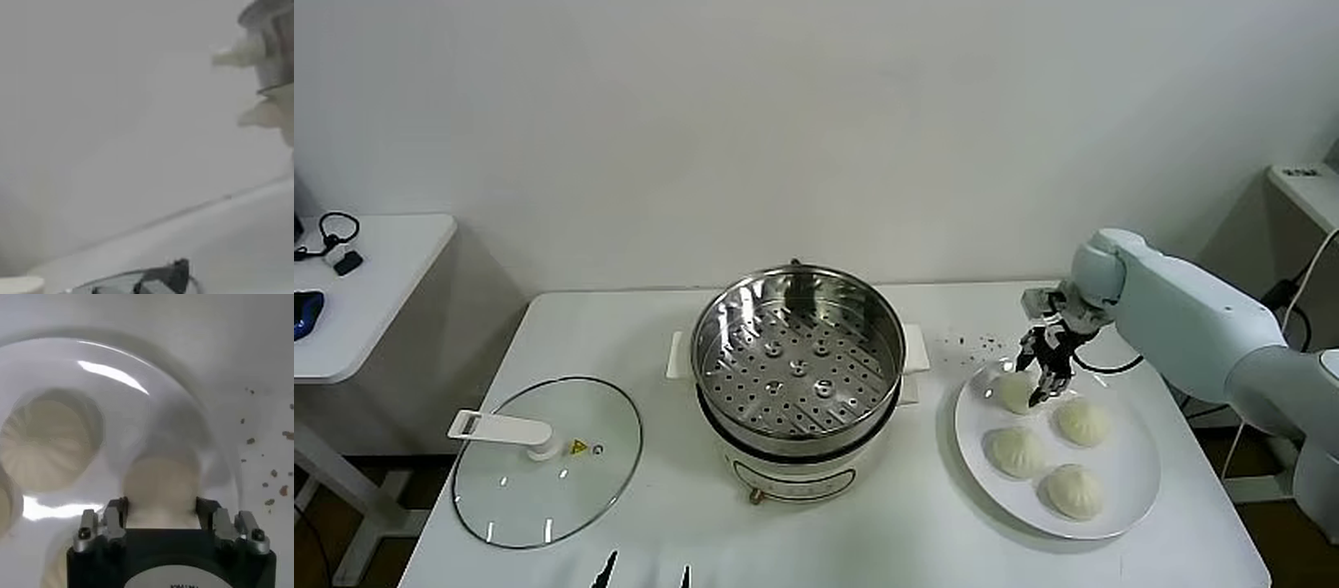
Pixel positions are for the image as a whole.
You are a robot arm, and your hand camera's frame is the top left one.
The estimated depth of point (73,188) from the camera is eighty-one centimetres.
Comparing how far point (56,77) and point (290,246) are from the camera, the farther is point (56,77).
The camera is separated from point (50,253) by eighty-three centimetres.
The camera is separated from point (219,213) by sixty-nine centimetres.
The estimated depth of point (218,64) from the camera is forty-three centimetres.
